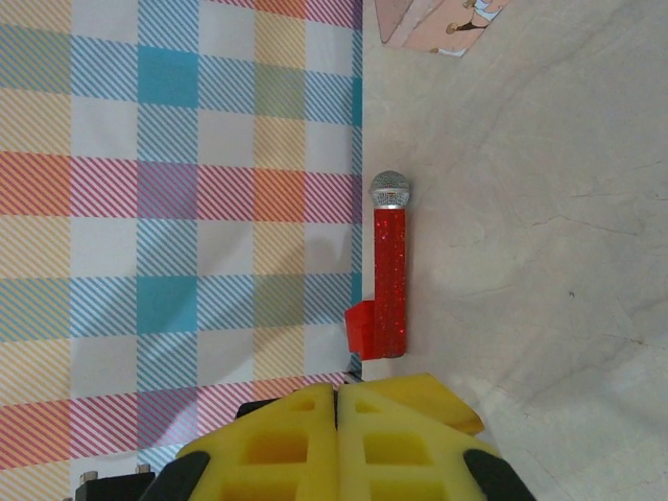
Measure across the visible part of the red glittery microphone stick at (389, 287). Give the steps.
True span: about 23.2 cm
Edge pixels: (389, 171), (389, 357)
Span in the image = 357 - 171 = 186 px
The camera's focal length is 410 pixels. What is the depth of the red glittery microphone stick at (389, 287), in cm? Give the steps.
Depth = focal length * true span / span in the image = 410 * 23.2 / 186 = 51.1 cm
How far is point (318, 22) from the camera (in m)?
0.713
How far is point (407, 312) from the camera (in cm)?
52.3
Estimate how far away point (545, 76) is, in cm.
32.2
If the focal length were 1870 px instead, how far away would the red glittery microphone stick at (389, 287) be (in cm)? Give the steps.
Depth = focal length * true span / span in the image = 1870 * 23.2 / 186 = 233.2 cm
